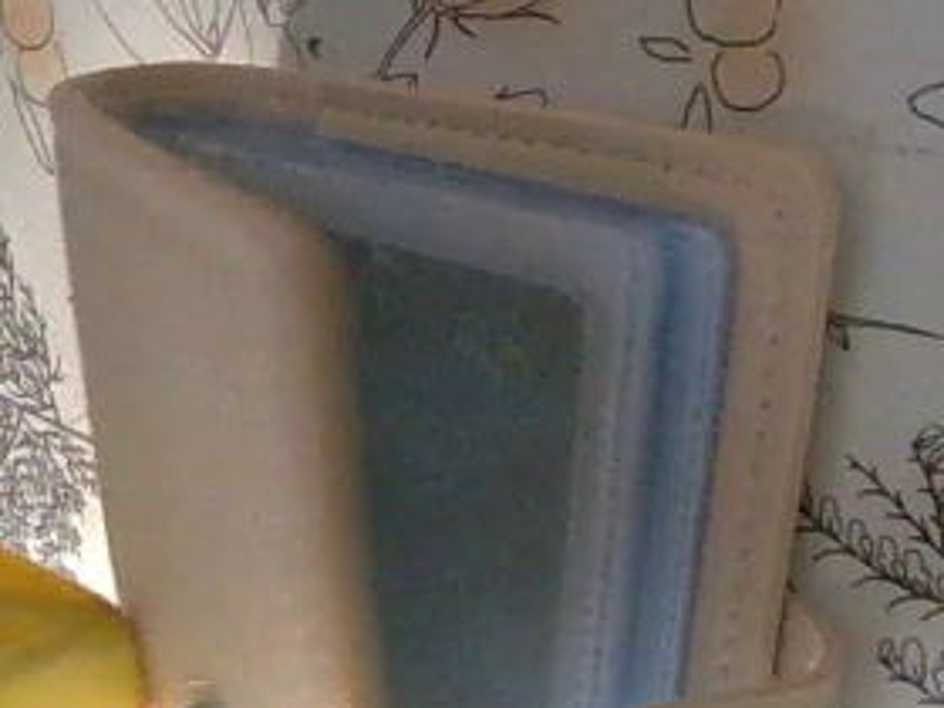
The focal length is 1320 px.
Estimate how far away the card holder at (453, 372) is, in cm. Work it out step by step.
Real size ≈ 7.0 cm
Opposite edges: (103, 474), (797, 479)
Apparent size = sqrt((797 - 103)^2 + (479 - 474)^2) = 694 px
Distance = focal length * real size / apparent size = 1320 * 7.0 / 694 = 13.3 cm
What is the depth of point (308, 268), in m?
0.109
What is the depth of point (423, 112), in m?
0.134
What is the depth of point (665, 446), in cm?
11.9
